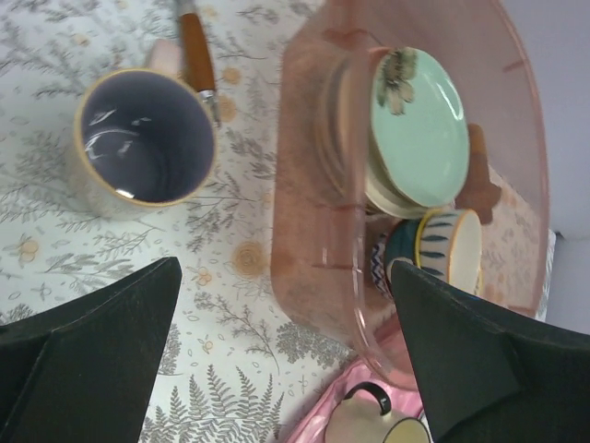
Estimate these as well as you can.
The lateral correction needed for the blue-patterned bowl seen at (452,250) is to the right.
For the fingertips to be even with the brown-handled knife, the arm must advance 25.8cm.
Lining my fingers up with the mint-green plate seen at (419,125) takes a sideways move of 16.5cm right.
The forward offset of the mint-green plate from the gripper's fingertips along the tool axis is 30.4cm.
Compared with the jaws, the brown-handled knife is off to the left.
